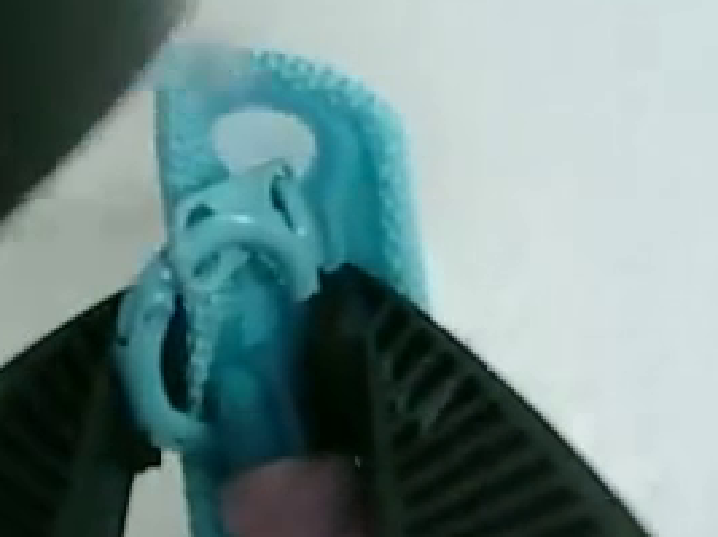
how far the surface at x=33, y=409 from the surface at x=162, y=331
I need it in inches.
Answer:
0.7
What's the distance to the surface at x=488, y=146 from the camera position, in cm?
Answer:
29.5
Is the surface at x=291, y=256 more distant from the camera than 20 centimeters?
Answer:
No.
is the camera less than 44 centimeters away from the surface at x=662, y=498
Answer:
Yes.
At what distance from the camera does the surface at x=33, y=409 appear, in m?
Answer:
0.113
